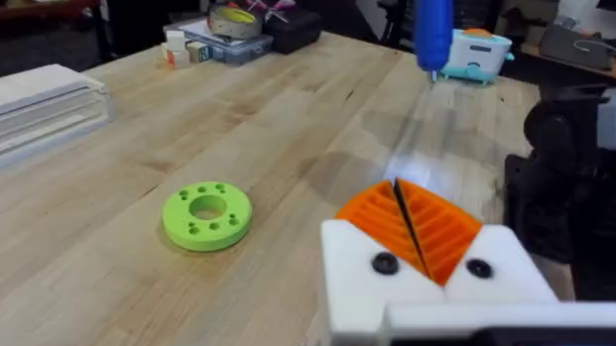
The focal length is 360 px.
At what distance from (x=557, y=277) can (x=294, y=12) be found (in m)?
0.732

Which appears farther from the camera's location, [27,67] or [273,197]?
[27,67]

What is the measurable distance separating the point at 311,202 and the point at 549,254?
0.267 metres

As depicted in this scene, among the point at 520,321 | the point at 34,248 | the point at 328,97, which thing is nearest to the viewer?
the point at 520,321

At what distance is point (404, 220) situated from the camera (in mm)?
150

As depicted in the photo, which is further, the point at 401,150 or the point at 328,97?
the point at 328,97

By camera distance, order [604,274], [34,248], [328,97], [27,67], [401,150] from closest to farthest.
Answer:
[34,248]
[604,274]
[401,150]
[328,97]
[27,67]

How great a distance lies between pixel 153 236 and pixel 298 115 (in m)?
0.313

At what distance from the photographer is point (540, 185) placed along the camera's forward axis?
42.6cm

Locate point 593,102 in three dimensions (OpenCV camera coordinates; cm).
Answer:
(27.2, -6.7, 34.5)

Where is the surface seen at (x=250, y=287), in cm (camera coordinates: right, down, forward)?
(-5.2, 10.2, 32.3)

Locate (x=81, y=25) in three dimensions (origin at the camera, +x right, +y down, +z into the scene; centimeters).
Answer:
(-203.1, -132.7, 324.7)

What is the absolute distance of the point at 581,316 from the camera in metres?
0.085

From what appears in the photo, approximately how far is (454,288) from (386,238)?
33mm

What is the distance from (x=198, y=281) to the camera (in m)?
0.323

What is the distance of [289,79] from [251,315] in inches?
19.57

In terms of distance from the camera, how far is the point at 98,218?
366 mm

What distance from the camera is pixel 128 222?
14.46 inches

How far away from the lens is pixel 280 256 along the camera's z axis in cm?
35.5

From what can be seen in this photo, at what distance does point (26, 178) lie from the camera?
400 millimetres

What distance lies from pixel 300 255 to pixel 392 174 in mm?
192

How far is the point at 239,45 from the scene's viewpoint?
718mm

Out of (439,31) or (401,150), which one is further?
(401,150)
